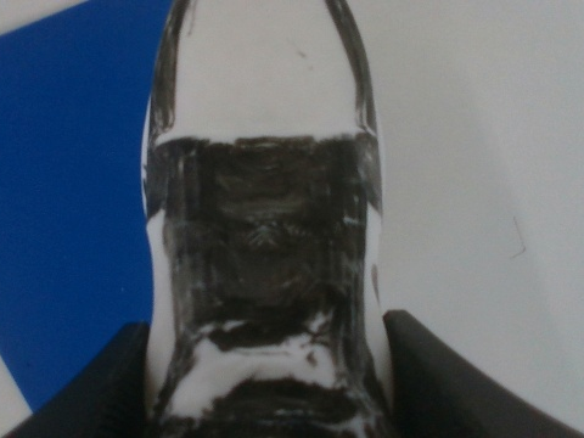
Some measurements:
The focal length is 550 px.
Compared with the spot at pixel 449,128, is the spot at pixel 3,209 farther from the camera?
no
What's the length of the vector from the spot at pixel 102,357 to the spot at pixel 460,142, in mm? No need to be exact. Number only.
172
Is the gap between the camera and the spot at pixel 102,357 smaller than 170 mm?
yes
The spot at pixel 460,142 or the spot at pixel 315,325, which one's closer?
spot at pixel 315,325
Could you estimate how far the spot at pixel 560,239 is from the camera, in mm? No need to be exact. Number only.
246
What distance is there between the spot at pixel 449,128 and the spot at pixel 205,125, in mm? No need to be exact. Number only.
153
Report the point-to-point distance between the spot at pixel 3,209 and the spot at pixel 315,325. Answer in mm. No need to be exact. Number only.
133
